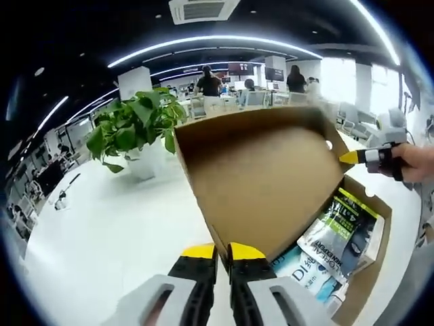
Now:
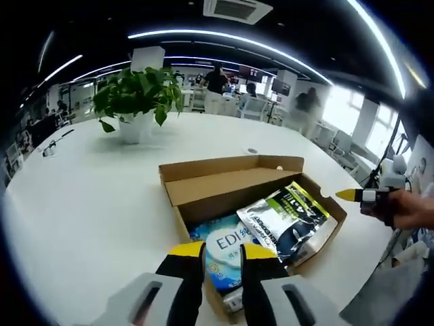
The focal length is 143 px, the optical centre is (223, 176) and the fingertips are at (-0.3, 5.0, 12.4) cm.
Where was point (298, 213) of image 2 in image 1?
[352, 223]
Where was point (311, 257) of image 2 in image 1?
[369, 265]
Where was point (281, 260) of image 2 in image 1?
[346, 277]
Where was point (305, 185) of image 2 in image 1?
[351, 188]
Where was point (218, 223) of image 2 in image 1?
[282, 262]
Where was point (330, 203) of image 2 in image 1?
[376, 201]
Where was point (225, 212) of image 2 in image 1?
[287, 248]
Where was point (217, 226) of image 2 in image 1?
[282, 265]
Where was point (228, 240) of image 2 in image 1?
[296, 276]
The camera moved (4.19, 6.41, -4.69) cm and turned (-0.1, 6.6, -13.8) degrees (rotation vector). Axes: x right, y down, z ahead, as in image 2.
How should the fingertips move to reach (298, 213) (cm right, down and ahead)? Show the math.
Same point in image 1: (352, 223)
Lens distortion: too large to triangulate
Estimated depth ≈ 23.7 cm
Right of the camera ≈ 14.2 cm
Down from the camera ≈ 7.0 cm
From the fingertips = (right, down, depth) − fingertips = (14.2, 7.0, 23.7) − (-0.3, 5.0, 12.4) = (14.5, 2.0, 11.3) cm
If I closed now, would that point be between the fingertips? no
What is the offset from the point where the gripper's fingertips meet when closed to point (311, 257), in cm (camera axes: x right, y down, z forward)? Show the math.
Same point in image 1: (369, 265)
Lens distortion: too large to triangulate
Estimated depth ≈ 17.3 cm
Right of the camera ≈ 14.3 cm
Down from the camera ≈ 13.1 cm
From the fingertips = (right, down, depth) − fingertips = (14.3, 13.1, 17.3) − (-0.3, 5.0, 12.4) = (14.6, 8.1, 4.9) cm
If I closed now, would that point be between the fingertips? no
